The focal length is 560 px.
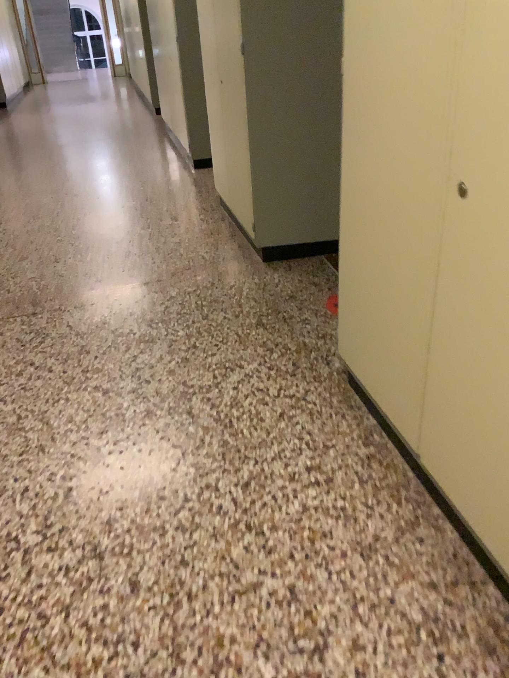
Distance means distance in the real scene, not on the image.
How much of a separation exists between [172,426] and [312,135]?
182 cm

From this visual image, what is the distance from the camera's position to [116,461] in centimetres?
196

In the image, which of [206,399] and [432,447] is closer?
[432,447]

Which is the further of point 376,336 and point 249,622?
point 376,336

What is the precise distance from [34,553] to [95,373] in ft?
3.11

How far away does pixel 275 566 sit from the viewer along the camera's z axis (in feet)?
5.05

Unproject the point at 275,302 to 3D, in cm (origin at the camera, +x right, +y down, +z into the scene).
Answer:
(12, -15, 292)

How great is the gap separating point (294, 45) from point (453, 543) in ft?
8.04

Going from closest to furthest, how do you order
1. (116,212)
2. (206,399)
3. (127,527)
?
(127,527), (206,399), (116,212)

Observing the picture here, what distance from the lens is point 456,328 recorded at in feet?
4.27

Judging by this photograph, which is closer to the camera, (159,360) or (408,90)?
(408,90)

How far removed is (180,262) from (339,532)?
2.23 meters

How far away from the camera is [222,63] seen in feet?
10.8

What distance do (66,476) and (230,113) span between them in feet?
7.94

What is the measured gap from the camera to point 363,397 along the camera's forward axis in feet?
6.80

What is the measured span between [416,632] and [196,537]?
64 cm

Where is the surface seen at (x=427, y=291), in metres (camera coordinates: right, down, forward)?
(0.44, -0.10, 1.41)

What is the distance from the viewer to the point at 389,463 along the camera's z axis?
1.85 m

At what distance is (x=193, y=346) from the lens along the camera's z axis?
2.59 m

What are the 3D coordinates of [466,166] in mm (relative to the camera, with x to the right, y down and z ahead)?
(441, -341, 1160)

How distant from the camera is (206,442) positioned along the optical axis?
6.63 feet

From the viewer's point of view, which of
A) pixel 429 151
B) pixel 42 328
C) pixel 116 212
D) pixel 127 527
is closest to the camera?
pixel 429 151

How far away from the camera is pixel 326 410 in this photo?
212cm
